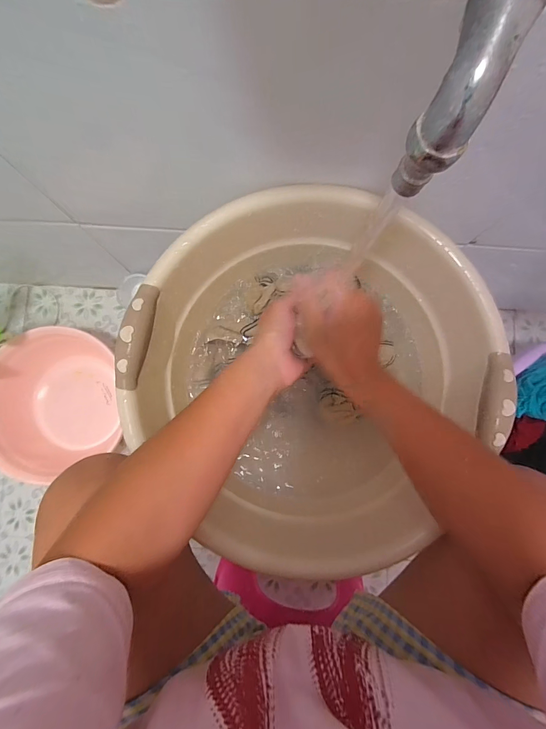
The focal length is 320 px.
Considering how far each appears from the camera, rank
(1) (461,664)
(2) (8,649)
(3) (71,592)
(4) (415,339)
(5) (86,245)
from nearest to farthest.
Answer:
(2) (8,649) < (3) (71,592) < (1) (461,664) < (4) (415,339) < (5) (86,245)

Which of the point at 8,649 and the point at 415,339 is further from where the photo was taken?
the point at 415,339

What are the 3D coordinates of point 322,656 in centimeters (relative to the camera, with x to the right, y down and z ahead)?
(3.8, 22.0, 23.8)

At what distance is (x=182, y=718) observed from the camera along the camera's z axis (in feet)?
0.583

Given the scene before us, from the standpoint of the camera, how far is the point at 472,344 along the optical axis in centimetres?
36.9

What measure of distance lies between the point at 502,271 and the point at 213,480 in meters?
0.895

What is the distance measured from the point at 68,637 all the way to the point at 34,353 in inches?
27.44

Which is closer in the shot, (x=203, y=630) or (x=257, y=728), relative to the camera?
(x=257, y=728)

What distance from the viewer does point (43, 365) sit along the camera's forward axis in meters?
0.722

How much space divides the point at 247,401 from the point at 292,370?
58 millimetres

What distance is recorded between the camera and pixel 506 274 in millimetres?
797

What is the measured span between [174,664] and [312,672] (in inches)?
5.45

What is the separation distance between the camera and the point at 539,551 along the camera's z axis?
22.2 centimetres

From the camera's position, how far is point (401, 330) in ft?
1.552

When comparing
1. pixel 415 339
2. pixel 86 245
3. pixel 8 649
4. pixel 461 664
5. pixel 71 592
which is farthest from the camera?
pixel 86 245

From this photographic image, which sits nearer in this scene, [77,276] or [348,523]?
[348,523]

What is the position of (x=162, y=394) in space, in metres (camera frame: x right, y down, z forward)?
(-0.138, 0.037, 0.396)

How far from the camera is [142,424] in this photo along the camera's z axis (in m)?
0.348

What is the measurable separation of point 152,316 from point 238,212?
0.508 ft

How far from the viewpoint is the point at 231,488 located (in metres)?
0.422

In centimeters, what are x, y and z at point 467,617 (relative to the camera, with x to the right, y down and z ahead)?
(18.3, 23.7, 29.6)

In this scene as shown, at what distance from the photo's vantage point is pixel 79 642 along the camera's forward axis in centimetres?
16.7

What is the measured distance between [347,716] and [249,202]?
442 millimetres
